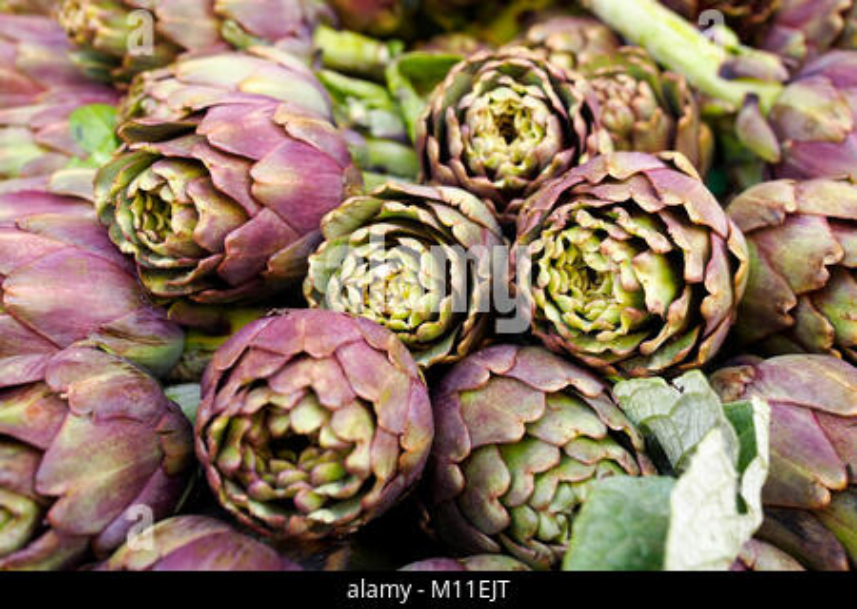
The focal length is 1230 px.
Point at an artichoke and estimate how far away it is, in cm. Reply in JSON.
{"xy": [223, 196], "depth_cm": 43.9}
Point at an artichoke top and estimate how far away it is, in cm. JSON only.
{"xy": [631, 265], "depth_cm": 41.2}
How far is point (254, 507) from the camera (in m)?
0.374
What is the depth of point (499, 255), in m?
0.440
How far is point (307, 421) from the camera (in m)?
0.373
